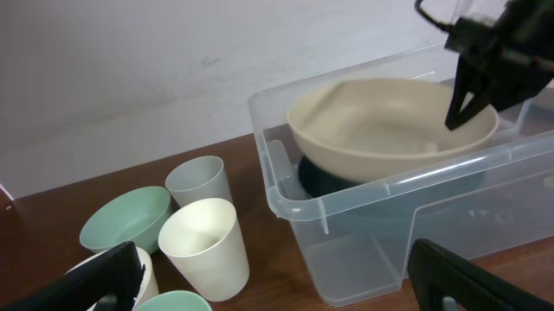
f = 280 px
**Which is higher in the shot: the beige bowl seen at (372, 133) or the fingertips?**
the beige bowl seen at (372, 133)

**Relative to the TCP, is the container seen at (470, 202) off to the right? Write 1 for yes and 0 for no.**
1

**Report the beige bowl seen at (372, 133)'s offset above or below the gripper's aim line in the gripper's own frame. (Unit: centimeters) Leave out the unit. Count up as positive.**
-7.0

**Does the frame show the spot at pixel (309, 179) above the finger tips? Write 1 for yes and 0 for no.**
1

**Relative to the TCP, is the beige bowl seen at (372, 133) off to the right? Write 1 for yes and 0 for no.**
1

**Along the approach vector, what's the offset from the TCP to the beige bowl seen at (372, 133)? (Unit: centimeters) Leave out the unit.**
29.0

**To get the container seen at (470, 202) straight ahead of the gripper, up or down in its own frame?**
down

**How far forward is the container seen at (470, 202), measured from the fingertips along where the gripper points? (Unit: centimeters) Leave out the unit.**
10.5

